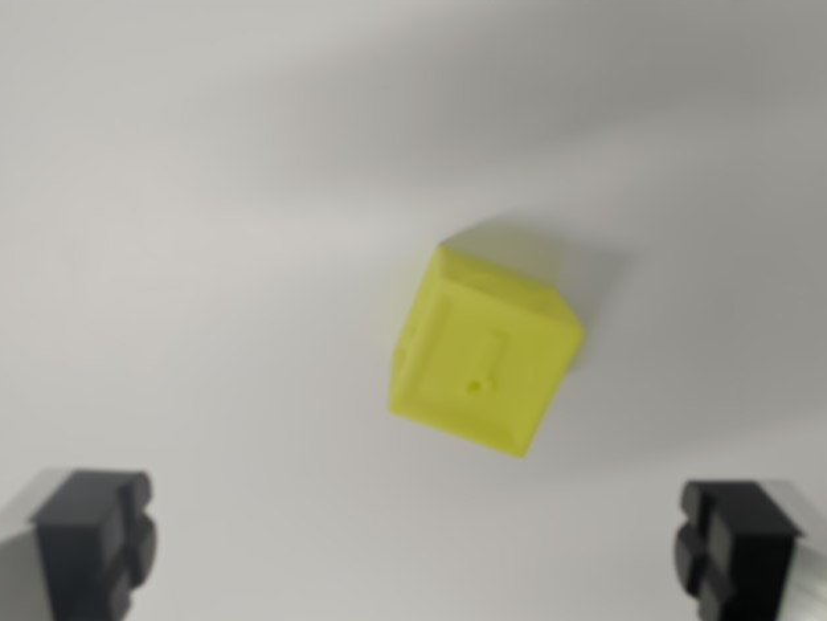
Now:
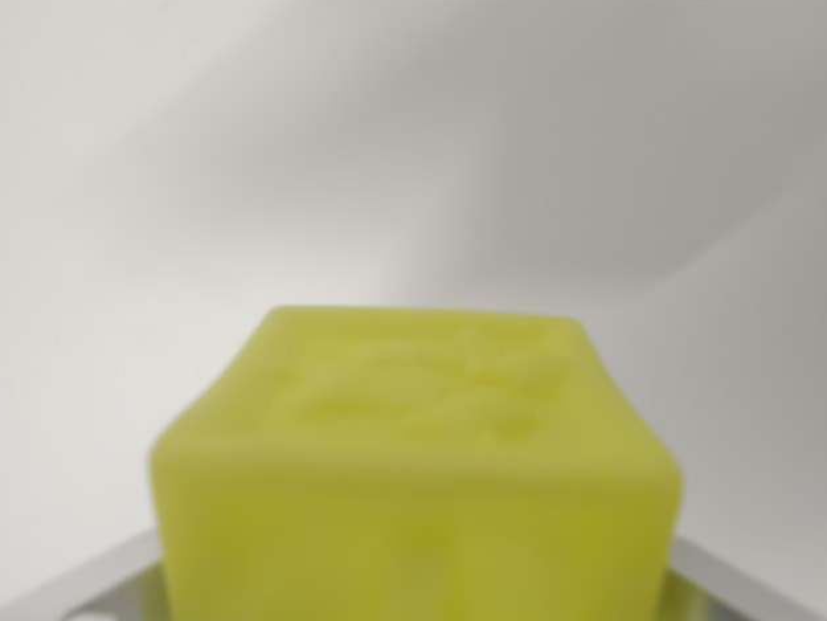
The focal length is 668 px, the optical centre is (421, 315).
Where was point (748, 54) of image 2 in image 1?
[737, 221]
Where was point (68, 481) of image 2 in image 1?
[169, 362]
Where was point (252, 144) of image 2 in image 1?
[397, 171]
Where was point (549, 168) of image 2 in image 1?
[589, 252]
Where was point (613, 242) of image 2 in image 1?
[613, 313]
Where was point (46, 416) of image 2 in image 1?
[172, 311]
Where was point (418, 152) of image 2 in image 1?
[508, 213]
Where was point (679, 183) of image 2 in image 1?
[668, 288]
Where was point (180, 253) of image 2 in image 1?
[318, 227]
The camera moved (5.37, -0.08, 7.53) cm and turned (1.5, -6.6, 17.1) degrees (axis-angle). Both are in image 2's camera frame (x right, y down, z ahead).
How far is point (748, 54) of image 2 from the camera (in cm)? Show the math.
Same point in image 1: (737, 221)
Lens distortion: small
Without the rotation = (737, 221) rotated by (-1.5, 6.6, -17.1) degrees = (791, 128)
Parallax in y = 128 - 54 = 74 px
Pixels from centre = 128 - 315 = -187 px
Depth = (focal length * move down - pixels from centre * move ahead) / parallax = (668 * (-0.08) - (-187) * 7.53) / 74 = (-53.44 - (-1408.11)) / 74 = 1354.67 / 74 = 18.3 cm
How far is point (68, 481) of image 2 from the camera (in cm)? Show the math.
Same point in image 1: (169, 362)
Lens distortion: small
Without the rotation = (169, 362) rotated by (-1.5, 6.6, -17.1) degrees = (278, 436)
Parallax in x = 278 - 68 = 210 px
Pixels from centre = 278 - 421 = -143 px
Depth = (focal length * move right - pixels from centre * move ahead) / parallax = (668 * 5.37 - (-143) * 7.53) / 210 = (3587.16 - (-1076.79)) / 210 = 4663.95 / 210 = 22.2 cm
